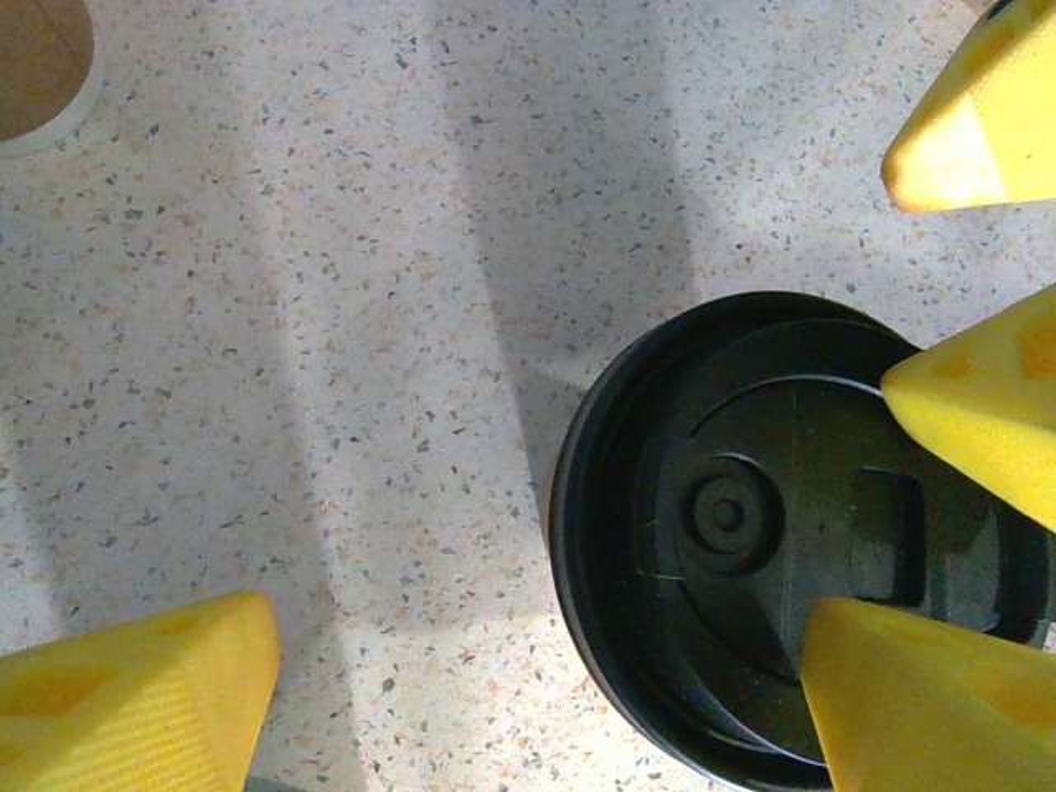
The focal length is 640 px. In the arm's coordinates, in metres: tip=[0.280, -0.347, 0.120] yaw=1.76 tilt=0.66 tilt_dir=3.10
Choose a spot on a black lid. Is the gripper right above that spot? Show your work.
Black lid: pixel (738, 482)
Going straight down, the gripper lands at: (476, 562)
Gap right in the image ~ 0.034 m
Gap up in the image ~ 0.022 m
Image right, in the arm's axes = (cos(yaw), sin(yaw)) = (cos(1.76), sin(1.76)) = (-0.188, 0.982)
Image up, in the arm's axes = (-sin(yaw), cos(yaw)) = (-0.982, -0.188)
Move = gap right * image right + gap up * image up = 0.034 * (-0.188, 0.982) + 0.022 * (-0.982, -0.188) = (-0.028, 0.029) m
New position = tip + move = (0.280, -0.347) + (-0.028, 0.029) = (0.252, -0.318) m
Distance to move = sqrt((-0.028)**2 + 0.029**2) = 0.040 m
Lined up (within 0.02 m)? 0.040 >= 0.02, so no
